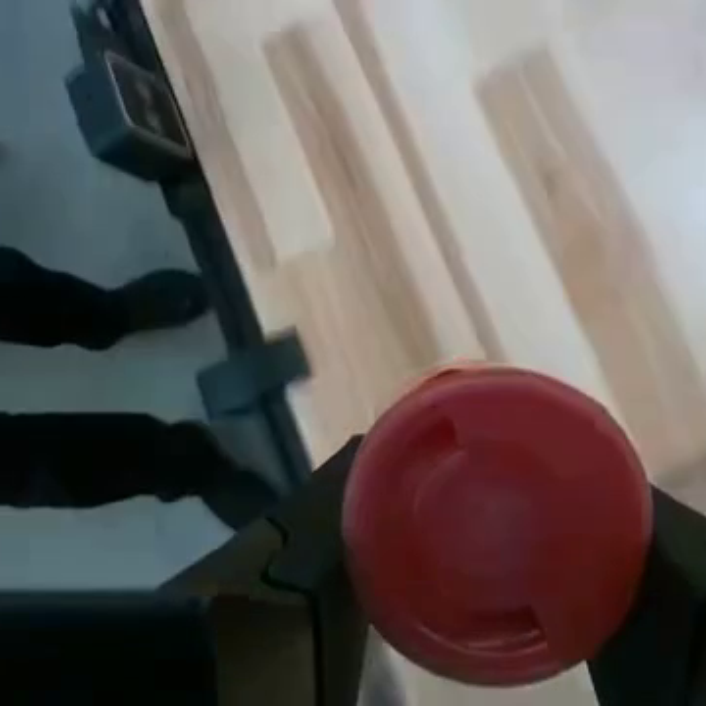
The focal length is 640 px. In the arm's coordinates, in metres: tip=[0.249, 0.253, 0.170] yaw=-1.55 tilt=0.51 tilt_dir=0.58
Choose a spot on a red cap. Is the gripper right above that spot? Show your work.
Red cap: at (495, 452)
Going straight down, the gripper lands at: (468, 464)
Gap right in the picture ≈ 0.010 m
Gap up in the picture ≈ 0.005 m
Picture right, in the arm's axes = (cos(yaw), sin(yaw)) = (cos(-1.55), sin(-1.55)) = (0.021, -1.000)
Picture up, in the arm's axes = (-sin(yaw), cos(yaw)) = (1.000, 0.021)
Move = gap right * picture right + gap up * picture up = 0.010 * (0.021, -1.000) + 0.005 * (1.000, 0.021) = (0.005, -0.010) m
Target = tip + move = (0.249, 0.253) + (0.005, -0.010) = (0.254, 0.243) m
Distance to move = sqrt(0.005^2 + (-0.010)^2) = 0.011 m
Lined up (within 0.02 m)? 0.011 < 0.02, so yes
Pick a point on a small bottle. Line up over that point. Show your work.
Small bottle: at (495, 520)
Going straight down, the gripper lands at: (468, 464)
Gap right in the picture ≈ 0.010 m
Gap up in the picture ≈ -0.002 m
Picture right, in the arm's axes = (cos(yaw), sin(yaw)) = (cos(-1.55), sin(-1.55)) = (0.021, -1.000)
Picture up, in the arm's axes = (-sin(yaw), cos(yaw)) = (1.000, 0.021)
Move = gap right * picture right + gap up * picture up = 0.010 * (0.021, -1.000) + (-0.002) * (1.000, 0.021) = (-0.002, -0.010) m
Target = tip + move = (0.249, 0.253) + (-0.002, -0.010) = (0.247, 0.243) m
Distance to move = sqrt((-0.002)^2 + (-0.010)^2) = 0.010 m
Lined up to begin with (within 0.02 m)? 0.010 < 0.02, so yes
